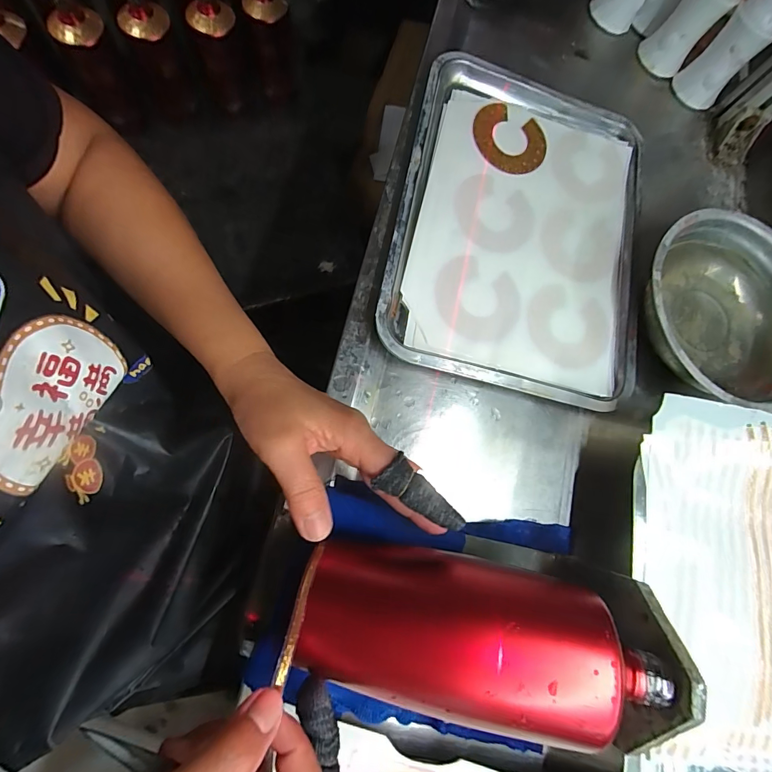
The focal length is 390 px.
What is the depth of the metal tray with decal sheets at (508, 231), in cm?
39.3
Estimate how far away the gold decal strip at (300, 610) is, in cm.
20.9
